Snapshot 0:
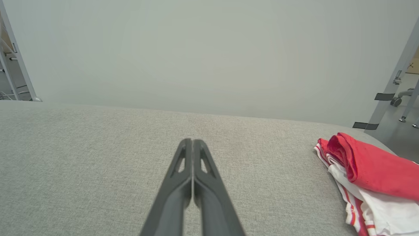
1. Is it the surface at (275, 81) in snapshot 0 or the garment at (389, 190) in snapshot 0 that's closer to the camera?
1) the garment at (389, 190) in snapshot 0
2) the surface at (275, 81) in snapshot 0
1
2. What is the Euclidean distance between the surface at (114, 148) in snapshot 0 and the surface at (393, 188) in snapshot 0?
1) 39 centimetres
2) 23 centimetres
1
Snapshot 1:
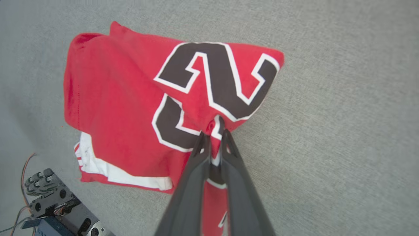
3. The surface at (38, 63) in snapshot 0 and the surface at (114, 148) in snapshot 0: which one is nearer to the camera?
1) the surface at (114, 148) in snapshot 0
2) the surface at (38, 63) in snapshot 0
1
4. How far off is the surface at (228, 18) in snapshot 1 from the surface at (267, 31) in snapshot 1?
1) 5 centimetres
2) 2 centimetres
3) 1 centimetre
1
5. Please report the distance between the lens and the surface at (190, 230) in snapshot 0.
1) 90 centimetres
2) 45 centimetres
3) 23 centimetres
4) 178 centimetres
3
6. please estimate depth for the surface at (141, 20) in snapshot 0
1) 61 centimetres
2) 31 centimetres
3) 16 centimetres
1
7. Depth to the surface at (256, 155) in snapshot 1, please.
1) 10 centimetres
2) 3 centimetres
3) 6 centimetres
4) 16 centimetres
4
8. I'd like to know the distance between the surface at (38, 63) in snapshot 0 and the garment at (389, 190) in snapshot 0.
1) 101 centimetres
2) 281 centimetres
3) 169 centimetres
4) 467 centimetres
1
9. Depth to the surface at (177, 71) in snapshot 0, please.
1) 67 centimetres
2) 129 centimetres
1
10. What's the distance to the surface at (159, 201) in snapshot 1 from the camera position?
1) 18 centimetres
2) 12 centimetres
1
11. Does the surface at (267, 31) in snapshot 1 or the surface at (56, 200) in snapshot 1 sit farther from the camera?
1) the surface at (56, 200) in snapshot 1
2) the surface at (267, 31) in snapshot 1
1
